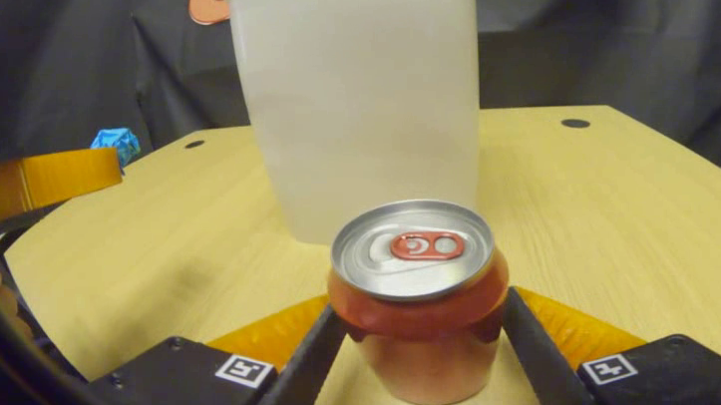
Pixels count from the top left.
Determine whether the bin @ column 367, row 73 is positioned farther from the camera than the pop can @ column 419, row 285.
A: No B: Yes
Answer:
B
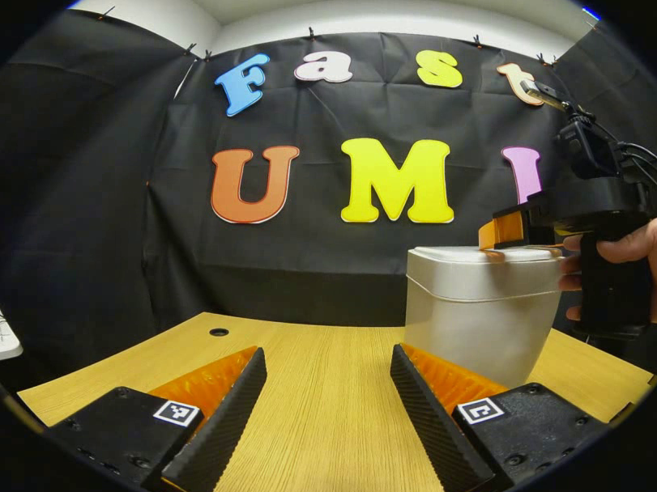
Determine whether the wooden table @ column 319, row 422 is positioned farther from the camera than the white desktop bin @ column 477, row 314.
A: No B: Yes
Answer:
B
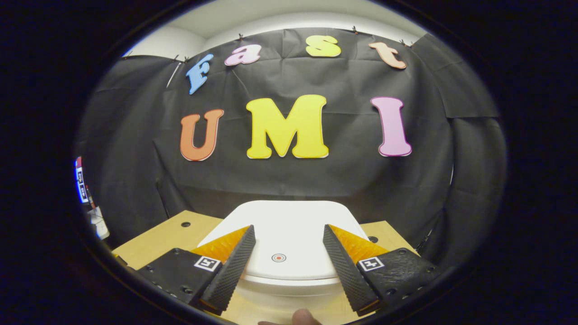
Determine whether point column 310, row 161 is positioned farther from the camera than point column 248, row 246.
A: Yes B: No
Answer:
A
